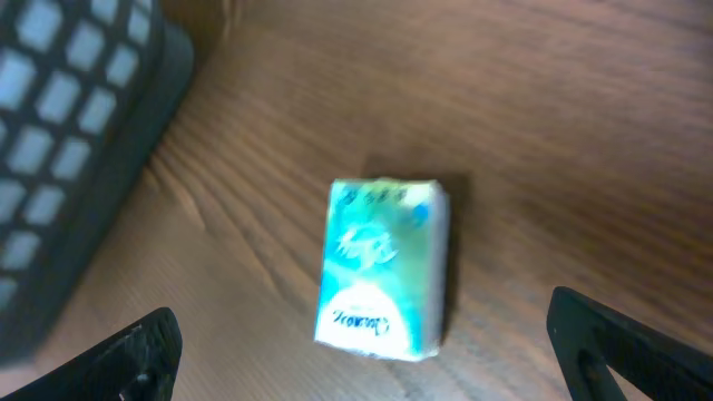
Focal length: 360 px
A grasp on the green-and-white tissue pack requires a jaw opening of about 5.4 cm.
Along the camera's viewing axis, the green-and-white tissue pack is 15.0 cm out.
